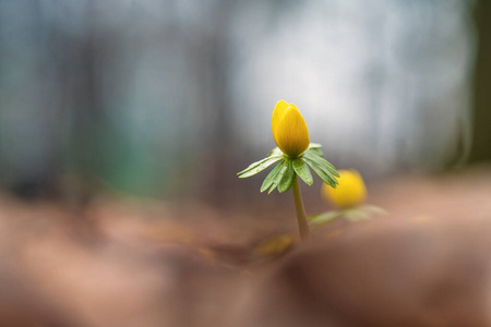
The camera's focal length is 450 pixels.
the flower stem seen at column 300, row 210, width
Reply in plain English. The true width of the flower stem seen at column 300, row 210 is 0.1 inches.
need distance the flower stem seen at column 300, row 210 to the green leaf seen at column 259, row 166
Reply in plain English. A string stretched from the flower stem seen at column 300, row 210 to the green leaf seen at column 259, row 166 would measure 1.1 inches.
